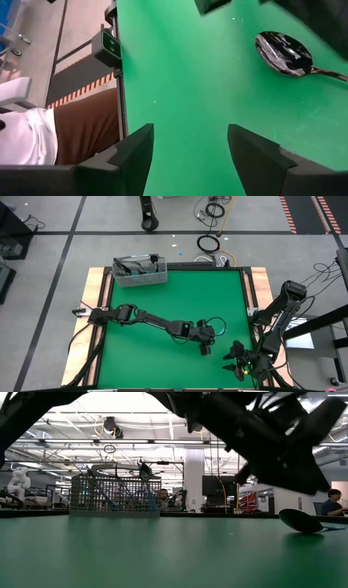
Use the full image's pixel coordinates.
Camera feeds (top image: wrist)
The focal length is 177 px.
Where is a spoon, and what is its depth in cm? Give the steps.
Location: (282, 54)
Edge pixels: (290, 76), (307, 50)
Span in pixels = √((307 - 290)² + (76 - 50)²) = 31 px
Physical span ≈ 3.1 cm
Distance from the camera = focal length · physical span / span in pixels = 177 · 3.1 / 31 = 17.7 cm
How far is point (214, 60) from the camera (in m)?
0.238
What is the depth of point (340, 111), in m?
0.161
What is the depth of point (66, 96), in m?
1.755
